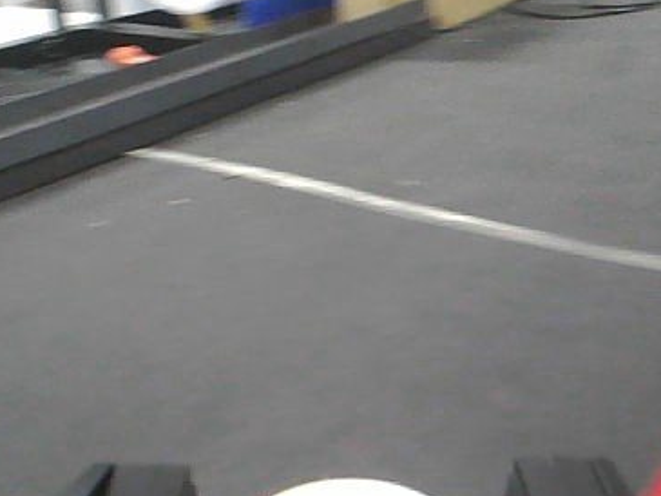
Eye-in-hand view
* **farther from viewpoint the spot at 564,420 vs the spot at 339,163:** spot at 339,163
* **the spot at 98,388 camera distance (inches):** 28.6
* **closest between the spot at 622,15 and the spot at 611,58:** spot at 611,58
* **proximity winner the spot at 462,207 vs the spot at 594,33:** spot at 462,207
